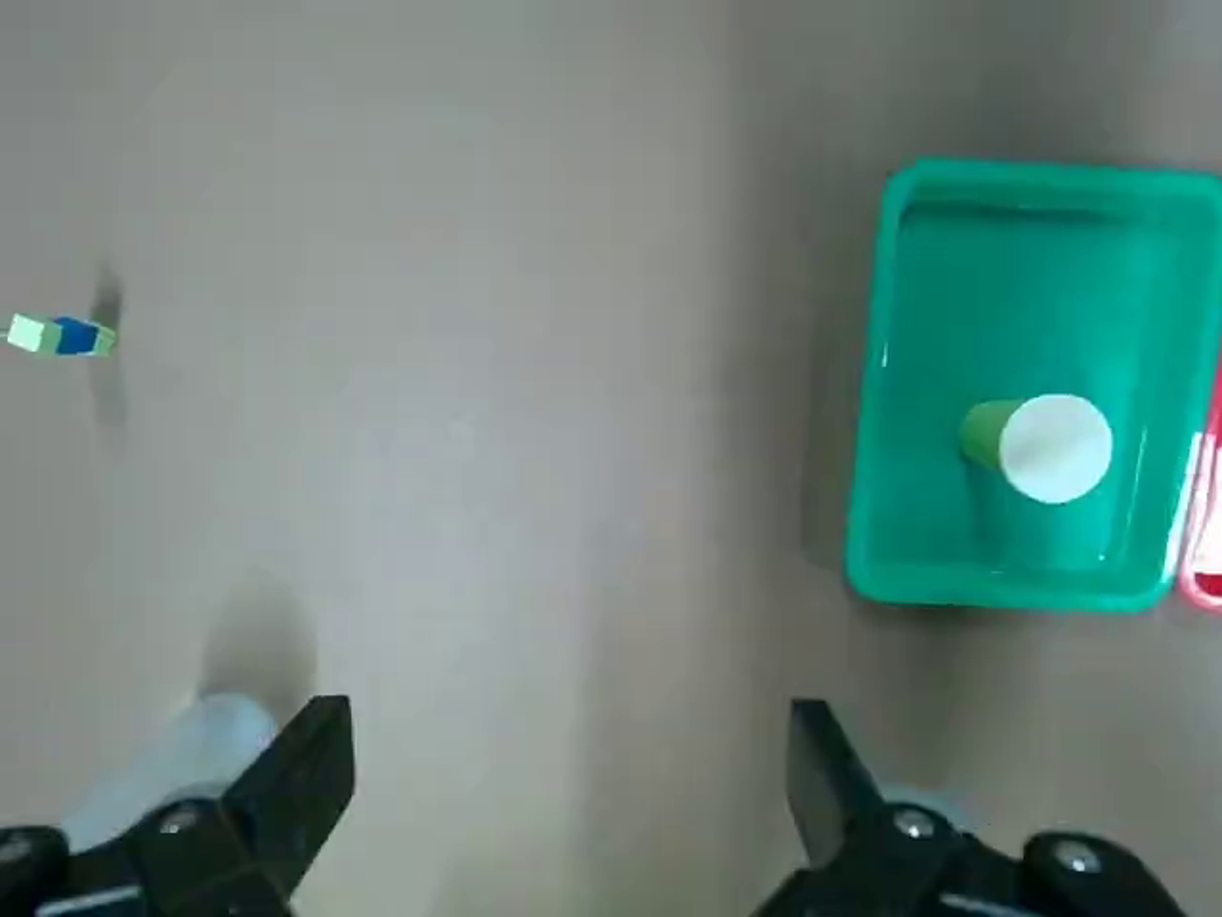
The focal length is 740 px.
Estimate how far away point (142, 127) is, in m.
0.549
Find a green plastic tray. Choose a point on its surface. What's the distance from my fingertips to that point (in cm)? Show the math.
Where the fingertips would meet: pixel (575, 709), depth: about 15.6 cm
Green plastic tray: pixel (1028, 281), depth: about 56.6 cm
Ahead = object depth - fingertip depth = 56.6 - 15.6 = 41.0 cm
Right of the fingertips: about 32.7 cm
Down from the fingertips: about -19.5 cm
Distance = sqrt(ahead^2 + right^2 + down^2) = sqrt(41.0^2 + 32.7^2 + (-19.5)^2) = 56.0 cm
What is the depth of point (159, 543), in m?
0.601
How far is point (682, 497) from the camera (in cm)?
59.4
